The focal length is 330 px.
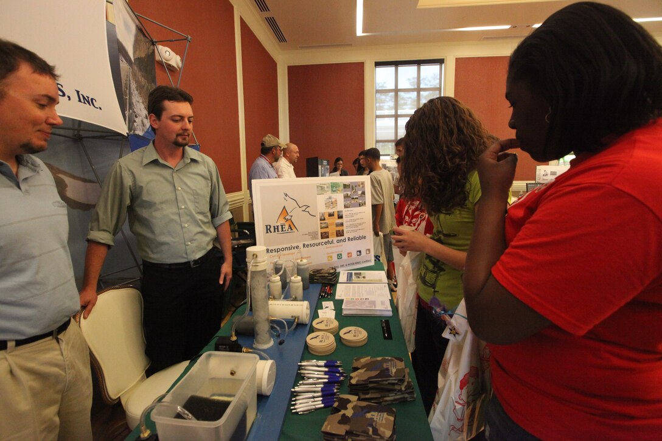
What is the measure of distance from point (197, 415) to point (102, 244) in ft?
4.29

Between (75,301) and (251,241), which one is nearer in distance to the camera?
(75,301)

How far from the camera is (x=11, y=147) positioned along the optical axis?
3.43 ft

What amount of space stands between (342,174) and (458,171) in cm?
499

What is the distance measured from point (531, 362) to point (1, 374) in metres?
1.42

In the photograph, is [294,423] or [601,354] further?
[294,423]

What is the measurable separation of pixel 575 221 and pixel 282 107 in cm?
702

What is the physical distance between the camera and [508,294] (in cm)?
52

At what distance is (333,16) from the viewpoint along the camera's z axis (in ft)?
17.0

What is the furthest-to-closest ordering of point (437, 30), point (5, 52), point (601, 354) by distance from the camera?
point (437, 30) → point (5, 52) → point (601, 354)

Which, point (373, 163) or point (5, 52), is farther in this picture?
point (373, 163)

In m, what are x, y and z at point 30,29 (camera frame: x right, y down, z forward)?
(-1.07, -0.68, 1.16)

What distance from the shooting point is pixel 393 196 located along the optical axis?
4.14 metres

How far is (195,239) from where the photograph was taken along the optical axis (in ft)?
6.08

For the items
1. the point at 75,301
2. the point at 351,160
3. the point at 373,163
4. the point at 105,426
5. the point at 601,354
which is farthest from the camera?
the point at 351,160

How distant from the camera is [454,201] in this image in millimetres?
1208

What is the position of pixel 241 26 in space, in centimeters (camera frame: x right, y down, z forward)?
(-125, -270, 453)

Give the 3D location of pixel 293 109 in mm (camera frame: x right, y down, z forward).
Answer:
(-804, -2378, 7000)

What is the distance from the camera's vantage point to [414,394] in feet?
2.95

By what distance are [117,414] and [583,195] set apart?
248cm

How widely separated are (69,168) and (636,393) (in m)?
2.37

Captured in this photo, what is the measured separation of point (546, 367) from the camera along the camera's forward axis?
59 centimetres

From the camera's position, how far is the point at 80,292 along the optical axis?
158 cm
